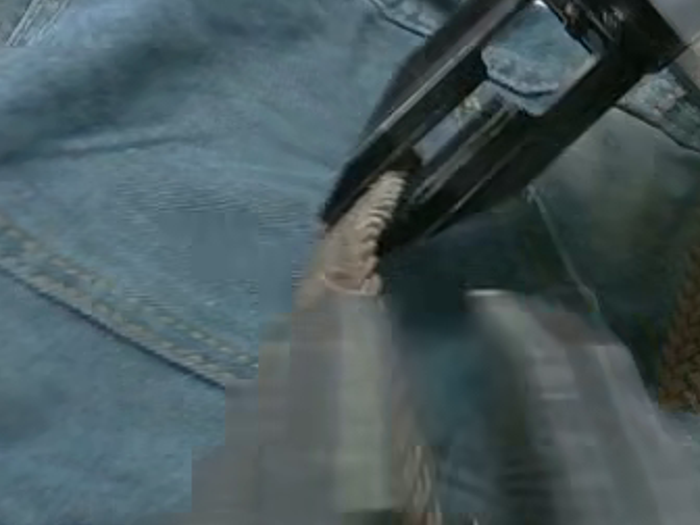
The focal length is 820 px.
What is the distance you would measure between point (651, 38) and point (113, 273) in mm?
130

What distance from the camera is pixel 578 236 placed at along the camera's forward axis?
0.215 meters

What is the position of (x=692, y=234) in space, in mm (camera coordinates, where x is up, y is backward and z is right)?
(7, -210, 90)

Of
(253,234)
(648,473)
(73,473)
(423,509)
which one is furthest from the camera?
(253,234)

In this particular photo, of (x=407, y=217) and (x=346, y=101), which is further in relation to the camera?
(x=346, y=101)

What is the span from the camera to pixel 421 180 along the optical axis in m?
0.183

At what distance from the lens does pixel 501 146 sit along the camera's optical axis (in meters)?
0.175

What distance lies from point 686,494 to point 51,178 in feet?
0.599

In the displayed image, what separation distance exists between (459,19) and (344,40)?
98 millimetres

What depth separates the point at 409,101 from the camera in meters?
0.180

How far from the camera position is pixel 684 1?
12.3cm

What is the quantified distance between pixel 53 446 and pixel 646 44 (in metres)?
0.143

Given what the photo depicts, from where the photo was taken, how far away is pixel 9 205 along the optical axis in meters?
0.201

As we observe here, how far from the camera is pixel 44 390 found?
17.8 centimetres

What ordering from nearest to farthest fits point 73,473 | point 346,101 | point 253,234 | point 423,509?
1. point 423,509
2. point 73,473
3. point 253,234
4. point 346,101

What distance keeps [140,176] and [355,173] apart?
0.195ft

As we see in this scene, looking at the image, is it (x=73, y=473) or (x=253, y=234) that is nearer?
(x=73, y=473)

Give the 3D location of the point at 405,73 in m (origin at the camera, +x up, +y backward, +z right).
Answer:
(0.042, -0.183, 0.012)

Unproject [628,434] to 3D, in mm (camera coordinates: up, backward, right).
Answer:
(-14, -66, 23)

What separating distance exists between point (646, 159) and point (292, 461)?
0.189 m

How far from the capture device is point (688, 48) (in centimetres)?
14.7

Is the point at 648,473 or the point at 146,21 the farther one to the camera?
the point at 146,21

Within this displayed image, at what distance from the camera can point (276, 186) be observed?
21.9 centimetres
